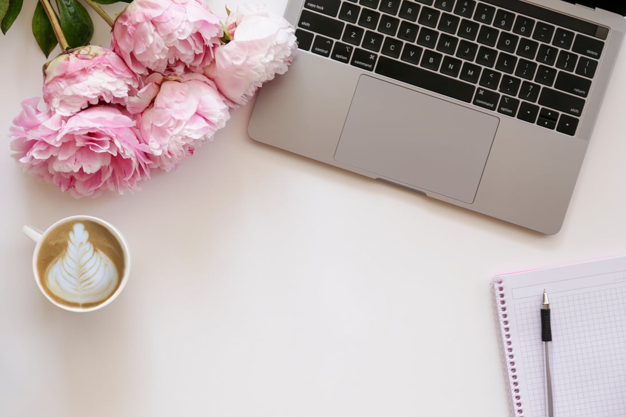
The span of the white cup at 79,262 from edge to edge is eight centimetres.
The maximum extent of the black key at 426,79 is roughly nine centimetres.
Tip to tip, the pink peony flower at 79,149 measures about twelve centimetres.
